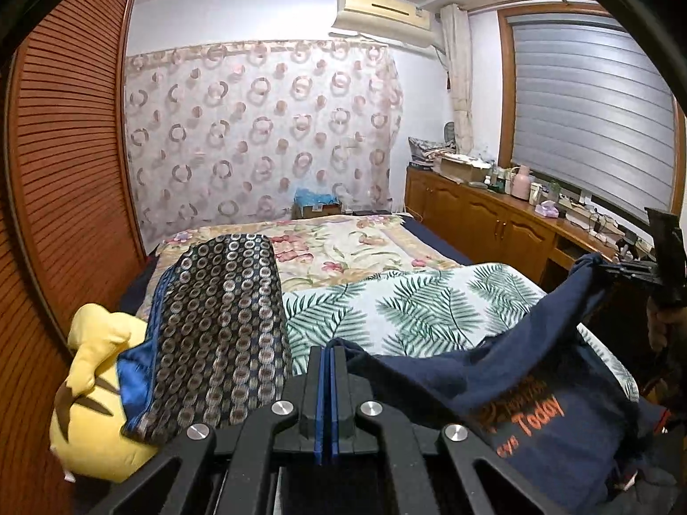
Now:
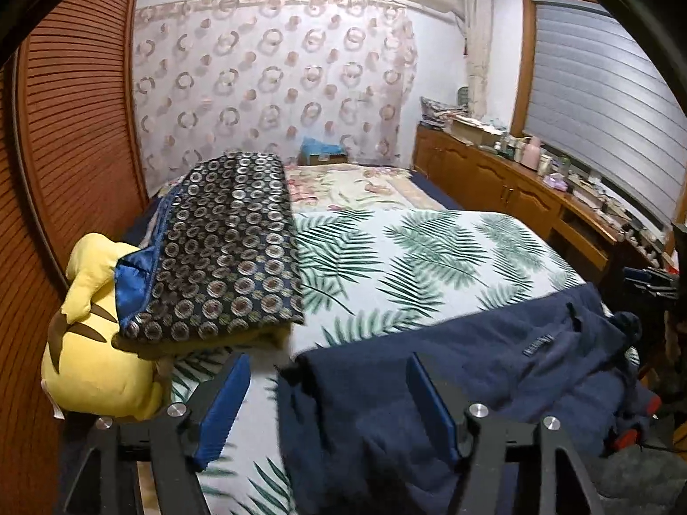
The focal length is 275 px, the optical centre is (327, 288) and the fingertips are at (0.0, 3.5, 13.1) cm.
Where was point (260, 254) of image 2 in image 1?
[253, 358]
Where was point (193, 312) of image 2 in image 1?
[194, 420]
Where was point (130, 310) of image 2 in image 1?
[135, 410]
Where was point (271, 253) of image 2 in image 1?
[263, 357]
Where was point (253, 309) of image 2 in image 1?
[249, 418]
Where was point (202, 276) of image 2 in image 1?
[200, 382]
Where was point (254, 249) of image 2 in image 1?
[247, 352]
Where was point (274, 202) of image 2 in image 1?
[264, 295]
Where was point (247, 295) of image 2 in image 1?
[243, 404]
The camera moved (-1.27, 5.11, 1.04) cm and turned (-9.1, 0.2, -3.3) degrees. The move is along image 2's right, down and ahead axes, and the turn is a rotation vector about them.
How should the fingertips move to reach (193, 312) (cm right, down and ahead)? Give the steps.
Same point in image 1: (194, 420)
Lens distortion: too large to triangulate
Depth ≈ 18.6 cm
Right of the camera ≈ -10.0 cm
Down from the camera ≈ 1.8 cm
Offset = (right, down, depth) - fingertips = (-10.0, 1.8, 18.6) - (0.0, 3.5, 13.1) = (-10.0, -1.7, 5.5) cm
Would the fingertips close on that exact spot? no
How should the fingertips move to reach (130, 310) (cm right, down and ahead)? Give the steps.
Same point in image 1: (135, 410)
Lens distortion: too large to triangulate
Depth ≈ 19.2 cm
Right of the camera ≈ -17.0 cm
Down from the camera ≈ 1.9 cm
Offset = (right, down, depth) - fingertips = (-17.0, 1.9, 19.2) - (0.0, 3.5, 13.1) = (-17.0, -1.6, 6.1) cm
Would the fingertips close on that exact spot? no
